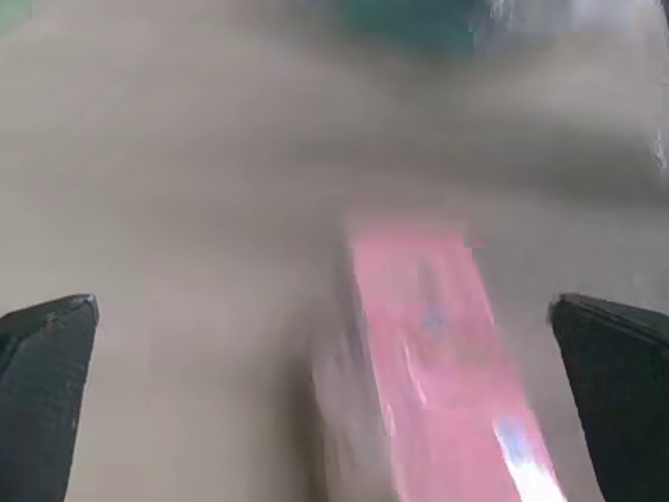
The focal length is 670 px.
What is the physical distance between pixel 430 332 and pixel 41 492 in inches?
7.37

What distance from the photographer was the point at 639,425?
8.3 centimetres

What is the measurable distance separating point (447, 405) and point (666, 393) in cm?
14.8

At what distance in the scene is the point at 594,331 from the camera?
0.314 feet

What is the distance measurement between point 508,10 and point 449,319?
318mm

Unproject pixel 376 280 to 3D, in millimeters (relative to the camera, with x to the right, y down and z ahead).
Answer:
(16, 12, 265)

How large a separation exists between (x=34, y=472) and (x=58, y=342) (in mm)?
17

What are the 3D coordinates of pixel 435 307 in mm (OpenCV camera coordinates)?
(38, 22, 258)

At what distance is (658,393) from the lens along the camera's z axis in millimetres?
79

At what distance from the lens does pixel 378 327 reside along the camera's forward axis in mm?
245

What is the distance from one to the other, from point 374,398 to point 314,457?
0.050 metres

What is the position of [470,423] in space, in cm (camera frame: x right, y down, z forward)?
(4.3, 5.5, 21.6)

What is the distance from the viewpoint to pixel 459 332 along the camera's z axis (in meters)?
0.249

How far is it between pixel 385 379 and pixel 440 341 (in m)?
0.030

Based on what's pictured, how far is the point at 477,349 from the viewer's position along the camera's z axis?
0.799 ft

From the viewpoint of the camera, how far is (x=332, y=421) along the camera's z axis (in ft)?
0.789

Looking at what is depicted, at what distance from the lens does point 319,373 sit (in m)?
0.276

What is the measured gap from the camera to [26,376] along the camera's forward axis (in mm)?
70
